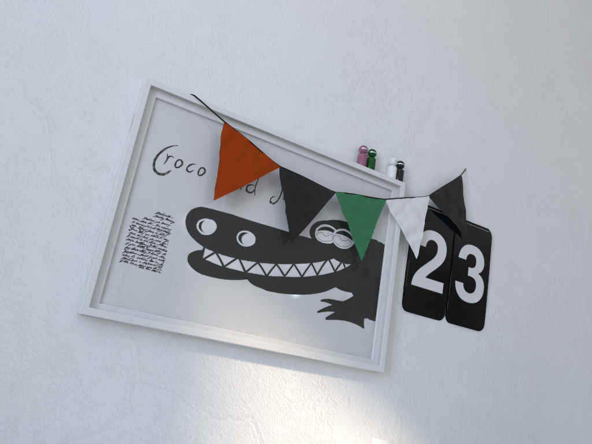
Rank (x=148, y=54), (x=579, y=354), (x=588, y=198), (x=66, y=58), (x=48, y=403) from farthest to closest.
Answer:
(x=588, y=198), (x=579, y=354), (x=148, y=54), (x=66, y=58), (x=48, y=403)

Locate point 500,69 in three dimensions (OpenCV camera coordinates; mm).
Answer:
(677, -518, 1697)

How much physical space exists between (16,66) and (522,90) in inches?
59.8

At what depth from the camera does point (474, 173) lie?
61.0 inches

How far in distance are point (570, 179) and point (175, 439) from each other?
155cm

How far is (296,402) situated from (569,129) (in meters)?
1.41

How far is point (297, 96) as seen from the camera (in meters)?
1.27

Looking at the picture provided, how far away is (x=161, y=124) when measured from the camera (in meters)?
1.06

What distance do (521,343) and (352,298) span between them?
0.64 m

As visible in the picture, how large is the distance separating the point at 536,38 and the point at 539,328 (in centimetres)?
102

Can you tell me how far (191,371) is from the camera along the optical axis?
3.39 ft

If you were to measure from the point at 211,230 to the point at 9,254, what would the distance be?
37 cm

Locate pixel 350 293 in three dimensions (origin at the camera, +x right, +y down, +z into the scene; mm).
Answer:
(131, 162, 1225)

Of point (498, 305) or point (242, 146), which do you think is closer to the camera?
point (242, 146)

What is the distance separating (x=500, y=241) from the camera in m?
1.56

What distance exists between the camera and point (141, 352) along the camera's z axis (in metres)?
0.99

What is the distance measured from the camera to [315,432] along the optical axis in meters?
1.15

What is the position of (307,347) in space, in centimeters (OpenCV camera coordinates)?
(3, 27, 114)

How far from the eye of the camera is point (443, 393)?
1.35 meters

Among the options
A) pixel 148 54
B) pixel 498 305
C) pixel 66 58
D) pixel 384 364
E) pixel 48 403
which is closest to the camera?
pixel 48 403

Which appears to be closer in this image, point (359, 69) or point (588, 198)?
point (359, 69)

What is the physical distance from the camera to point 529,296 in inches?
62.3

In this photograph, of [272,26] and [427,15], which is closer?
[272,26]
